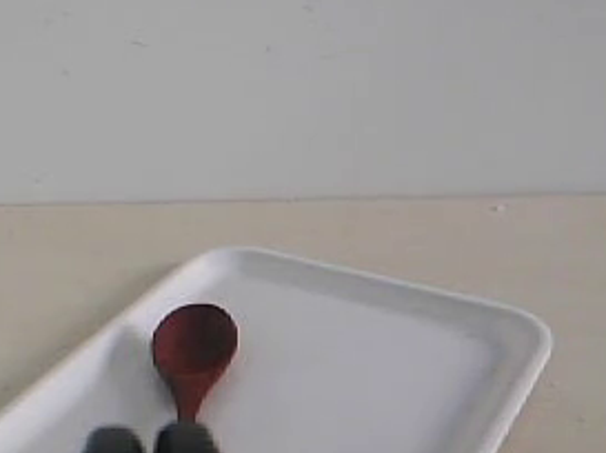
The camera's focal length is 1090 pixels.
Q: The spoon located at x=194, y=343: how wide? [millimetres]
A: 39
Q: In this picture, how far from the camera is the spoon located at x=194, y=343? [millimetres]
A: 526
